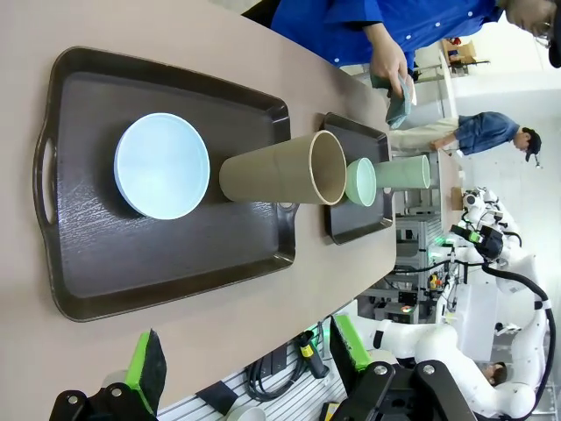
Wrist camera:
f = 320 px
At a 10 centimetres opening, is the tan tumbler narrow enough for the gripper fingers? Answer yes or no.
yes
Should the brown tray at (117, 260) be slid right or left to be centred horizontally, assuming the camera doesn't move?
right
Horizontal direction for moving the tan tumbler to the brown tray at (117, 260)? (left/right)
left
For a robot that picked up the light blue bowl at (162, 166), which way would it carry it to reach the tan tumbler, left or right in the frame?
right
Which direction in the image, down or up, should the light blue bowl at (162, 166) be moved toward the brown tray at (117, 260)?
down
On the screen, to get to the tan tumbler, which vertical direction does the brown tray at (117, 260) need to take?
up
